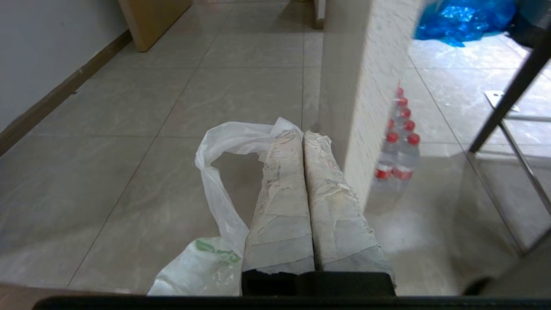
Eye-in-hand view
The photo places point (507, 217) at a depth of 827 mm.
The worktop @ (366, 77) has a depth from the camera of 279 mm.
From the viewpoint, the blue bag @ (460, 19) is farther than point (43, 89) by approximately 372 mm.
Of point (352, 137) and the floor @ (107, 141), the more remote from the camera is the floor @ (107, 141).
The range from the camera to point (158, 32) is 1918 mm.
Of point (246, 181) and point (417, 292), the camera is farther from point (246, 181).
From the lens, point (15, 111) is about 1186 mm away.
